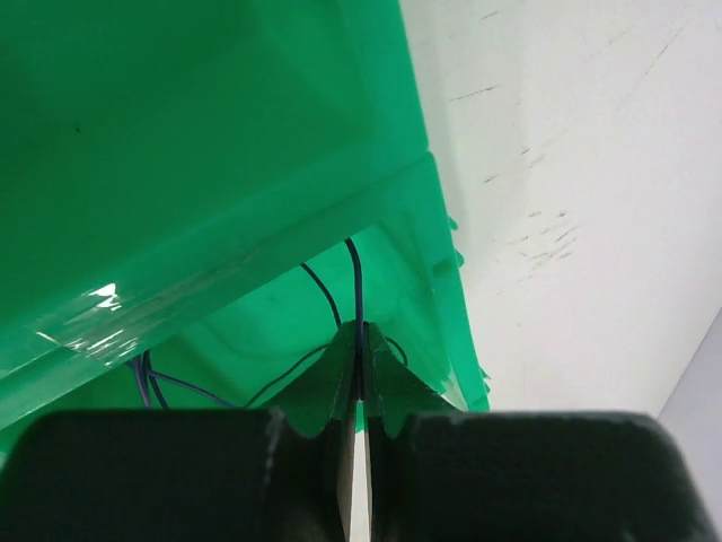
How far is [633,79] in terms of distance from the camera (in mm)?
210

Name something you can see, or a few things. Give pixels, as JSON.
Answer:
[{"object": "tray", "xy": [226, 136]}, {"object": "thin dark wire", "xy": [357, 277]}]

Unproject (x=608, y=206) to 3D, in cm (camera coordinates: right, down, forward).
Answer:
(14.9, -4.4, 26.8)

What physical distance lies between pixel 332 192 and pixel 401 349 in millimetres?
165

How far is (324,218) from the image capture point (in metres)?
0.093

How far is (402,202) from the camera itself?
0.099 m

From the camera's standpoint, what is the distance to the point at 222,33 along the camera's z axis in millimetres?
131

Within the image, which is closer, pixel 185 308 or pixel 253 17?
pixel 185 308

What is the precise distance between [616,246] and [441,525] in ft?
1.068

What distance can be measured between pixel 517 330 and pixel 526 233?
97 millimetres

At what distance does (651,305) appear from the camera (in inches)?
15.64

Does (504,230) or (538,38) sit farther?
(504,230)

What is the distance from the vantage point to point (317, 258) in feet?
0.657

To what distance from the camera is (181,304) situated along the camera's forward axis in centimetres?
9.3

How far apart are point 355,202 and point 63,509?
7.4 centimetres

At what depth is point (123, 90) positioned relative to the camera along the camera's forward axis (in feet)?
0.424

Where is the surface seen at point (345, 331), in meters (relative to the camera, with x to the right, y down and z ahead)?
(-0.005, 0.015, 0.129)

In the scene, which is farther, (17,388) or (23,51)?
(23,51)
